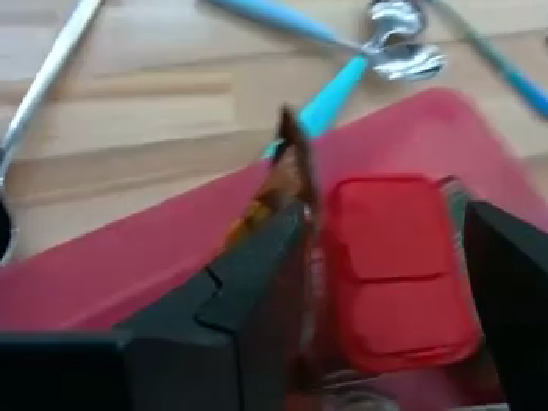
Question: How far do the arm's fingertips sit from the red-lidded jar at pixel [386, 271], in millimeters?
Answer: Approximately 60 millimeters

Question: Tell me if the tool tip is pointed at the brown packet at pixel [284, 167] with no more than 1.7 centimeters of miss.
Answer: No

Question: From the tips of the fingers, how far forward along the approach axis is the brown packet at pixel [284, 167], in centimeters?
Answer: Approximately 4.5 centimeters

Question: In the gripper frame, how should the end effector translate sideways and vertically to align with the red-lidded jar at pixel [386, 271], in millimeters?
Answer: Right 5 millimeters / down 42 millimeters

